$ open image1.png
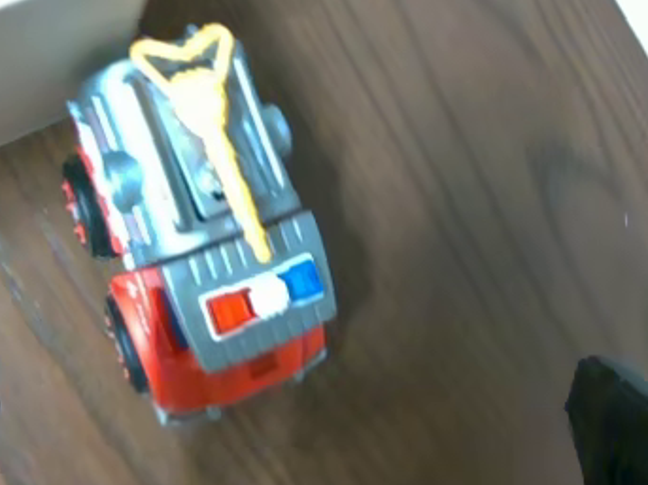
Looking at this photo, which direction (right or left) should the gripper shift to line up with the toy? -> left
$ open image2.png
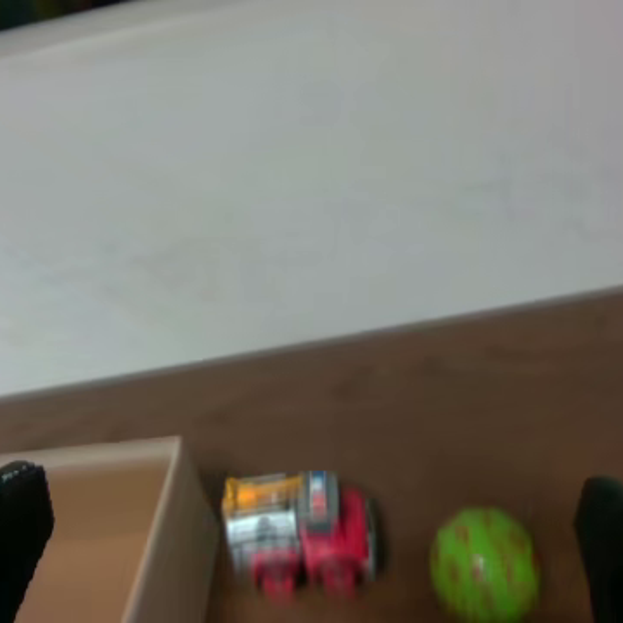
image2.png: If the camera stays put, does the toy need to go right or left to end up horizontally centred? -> left
